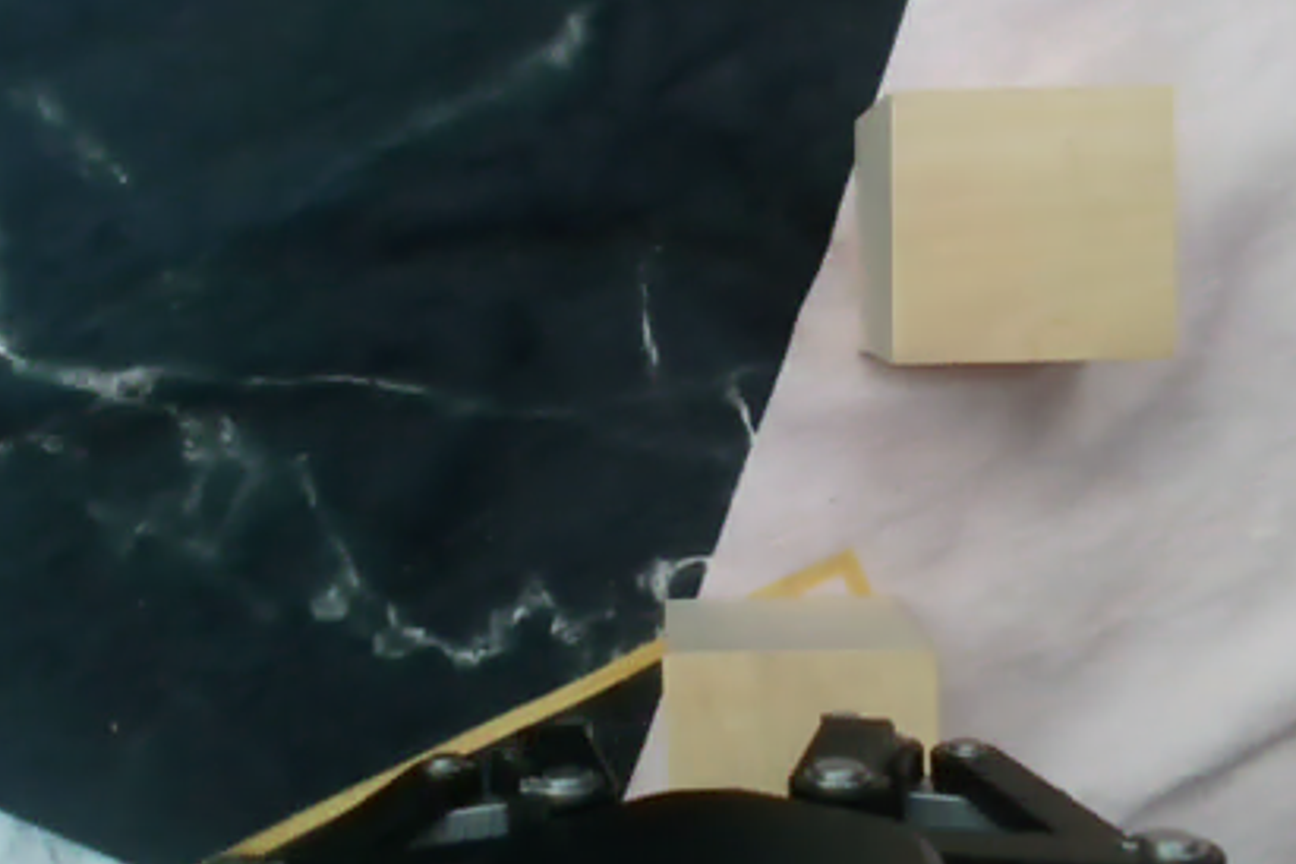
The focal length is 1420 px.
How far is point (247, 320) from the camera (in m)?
0.29
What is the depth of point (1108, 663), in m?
0.30
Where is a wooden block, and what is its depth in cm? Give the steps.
Position in the image: (1016, 181)
Endpoints: (1014, 89), (1019, 360)
Apparent size = √((1019 − 1014)² + (360 − 89)²) = 271 px
Physical size ≈ 4.7 cm
Distance from the camera = focal length × physical size ÷ apparent size = 1420 × 4.7 ÷ 271 = 24.6 cm
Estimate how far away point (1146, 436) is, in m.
0.30
